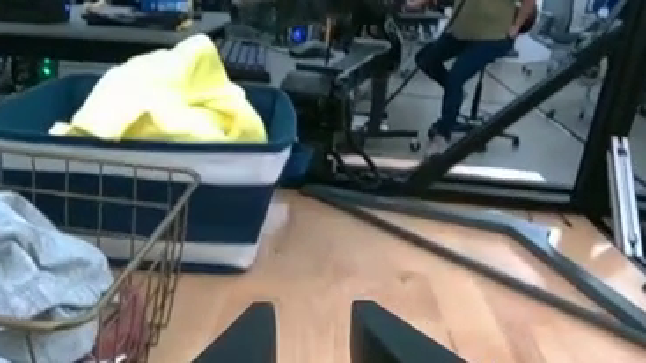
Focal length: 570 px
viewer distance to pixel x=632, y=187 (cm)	73
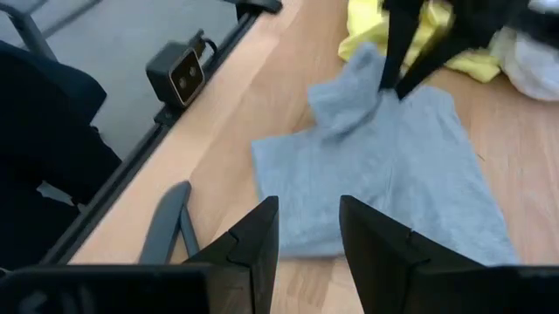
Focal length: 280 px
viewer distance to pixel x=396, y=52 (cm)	20
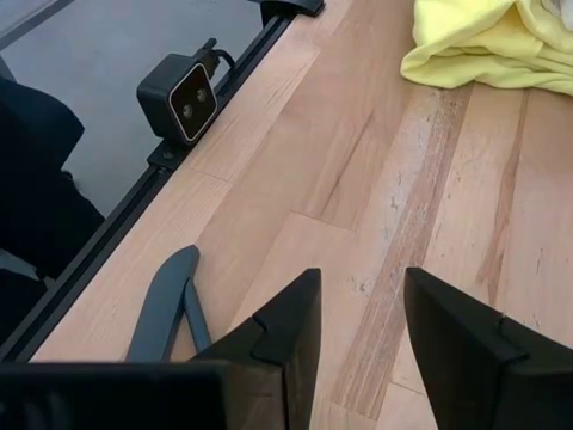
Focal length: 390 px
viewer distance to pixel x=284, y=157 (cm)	29
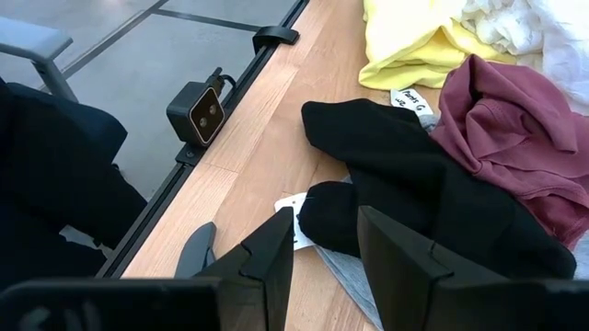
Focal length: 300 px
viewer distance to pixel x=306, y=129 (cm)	29
